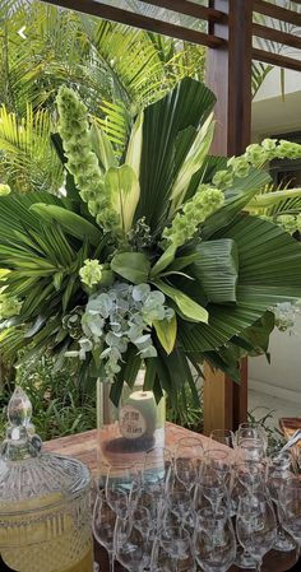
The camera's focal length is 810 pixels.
- I'd like to know the width of the glass vase @ (128,426).
- 0.15 meters
- What size is the wine glass @ (274,491) along its longest edge?
- 0.20 meters
- From the glass vase @ (128,426), how far is the wine glass @ (274,491)?
- 0.34 meters
